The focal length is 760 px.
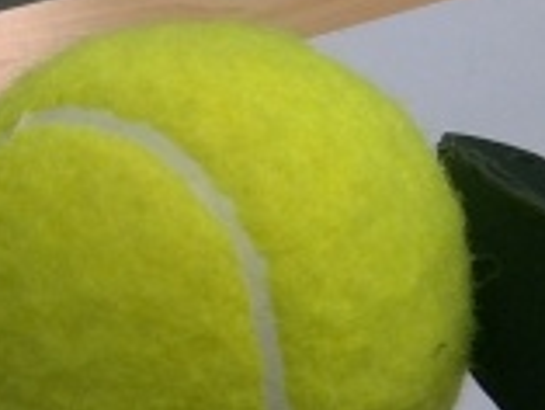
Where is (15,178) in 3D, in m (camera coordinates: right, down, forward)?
(-0.028, -0.003, 0.079)

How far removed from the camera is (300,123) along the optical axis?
8.3 centimetres

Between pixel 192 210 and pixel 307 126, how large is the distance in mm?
16

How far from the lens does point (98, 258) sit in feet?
0.25

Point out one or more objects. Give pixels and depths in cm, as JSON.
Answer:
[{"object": "tennis ball", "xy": [196, 297], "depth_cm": 7.5}]

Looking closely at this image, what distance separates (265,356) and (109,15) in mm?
377

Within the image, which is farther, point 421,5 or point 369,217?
point 421,5

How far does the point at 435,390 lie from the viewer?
0.09m

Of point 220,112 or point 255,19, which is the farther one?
point 255,19

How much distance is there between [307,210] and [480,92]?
34.4cm

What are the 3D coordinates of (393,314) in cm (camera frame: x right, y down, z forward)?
(1.2, 1.2, 8.3)

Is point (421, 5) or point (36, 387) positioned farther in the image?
point (421, 5)

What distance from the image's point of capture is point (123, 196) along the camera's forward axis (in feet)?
0.25

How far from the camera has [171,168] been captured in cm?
7.6

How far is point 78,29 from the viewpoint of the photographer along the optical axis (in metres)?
0.41

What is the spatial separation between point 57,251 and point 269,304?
0.074ft

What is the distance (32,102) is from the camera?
0.08 m

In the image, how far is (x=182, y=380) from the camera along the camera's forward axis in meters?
0.08
